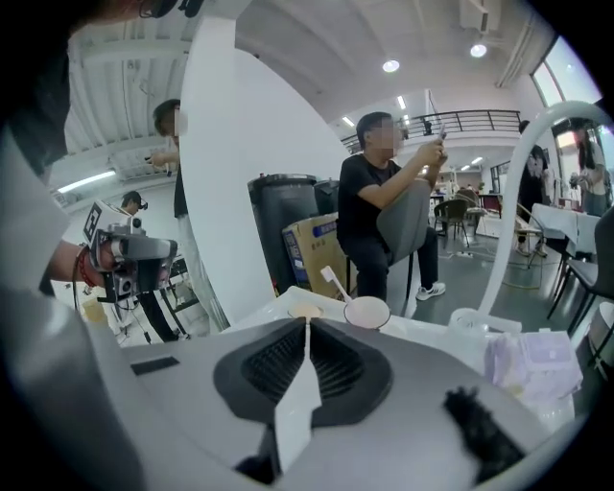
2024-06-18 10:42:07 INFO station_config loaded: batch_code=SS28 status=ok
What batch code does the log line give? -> SS28
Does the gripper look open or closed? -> Closed, or nearly so
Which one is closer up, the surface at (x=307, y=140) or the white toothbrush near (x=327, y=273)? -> the white toothbrush near (x=327, y=273)
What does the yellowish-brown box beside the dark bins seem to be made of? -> Cardboard
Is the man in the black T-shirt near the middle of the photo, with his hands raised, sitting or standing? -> He is sitting.
